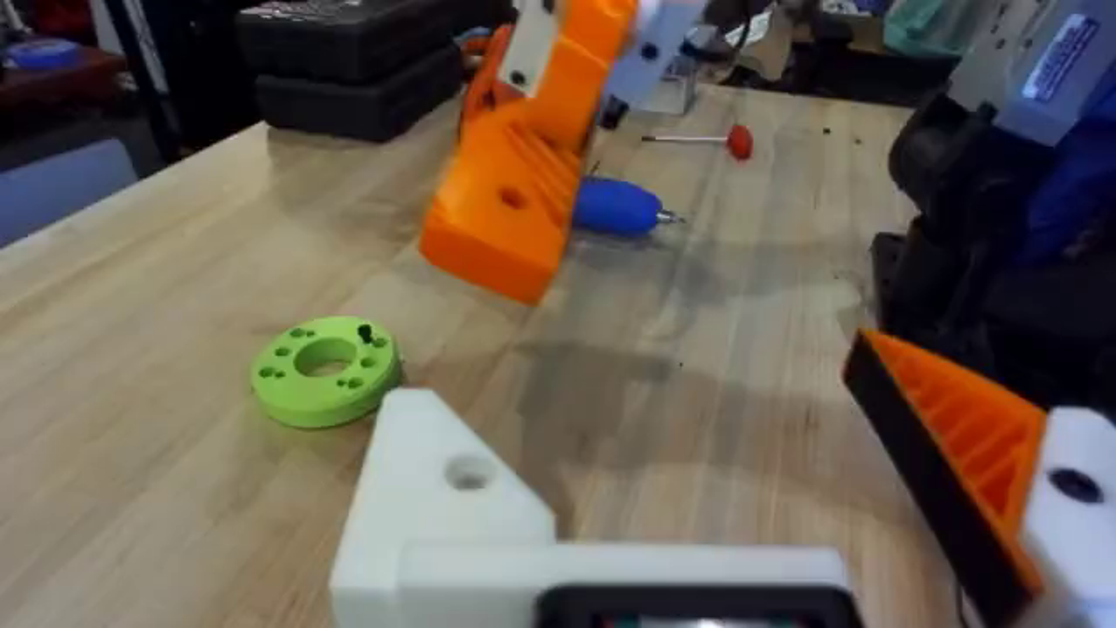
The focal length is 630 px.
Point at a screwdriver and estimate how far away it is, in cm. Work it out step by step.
Location: (618, 210)
Edges: (625, 235), (634, 186)
Apparent size = √((634 − 625)² + (235 − 186)²) = 50 px
Real size ≈ 4.3 cm
Depth = focal length × real size ÷ apparent size = 630 × 4.3 ÷ 50 = 54.2 cm
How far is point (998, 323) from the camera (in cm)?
42.4
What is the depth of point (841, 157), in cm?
71.7
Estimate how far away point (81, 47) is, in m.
1.33
